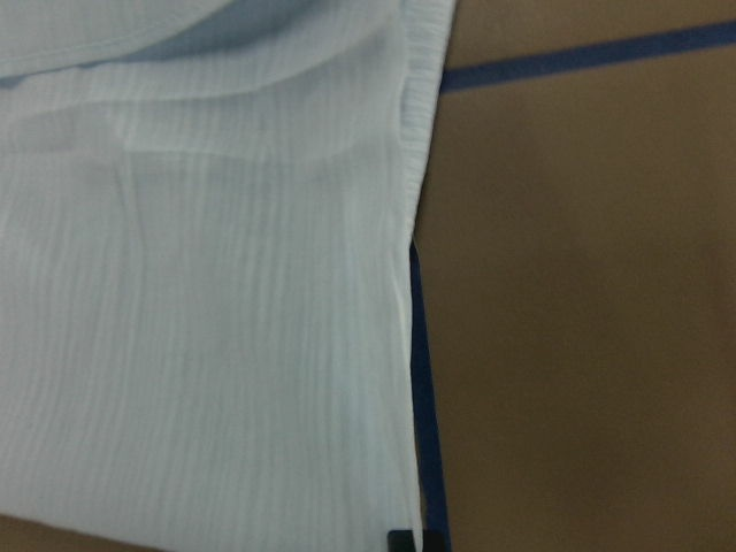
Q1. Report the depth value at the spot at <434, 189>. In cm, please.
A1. Approx. 22.7 cm

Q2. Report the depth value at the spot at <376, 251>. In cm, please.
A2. Approx. 22.6 cm

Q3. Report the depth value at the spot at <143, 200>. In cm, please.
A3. Approx. 24.3 cm

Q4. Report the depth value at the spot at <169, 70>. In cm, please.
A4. Approx. 24.4 cm

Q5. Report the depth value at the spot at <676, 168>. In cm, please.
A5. Approx. 21.6 cm

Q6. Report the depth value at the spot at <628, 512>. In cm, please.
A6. Approx. 21.5 cm

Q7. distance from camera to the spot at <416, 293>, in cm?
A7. Approx. 22.7 cm

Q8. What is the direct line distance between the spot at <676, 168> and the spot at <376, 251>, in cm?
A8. Approx. 12.7 cm

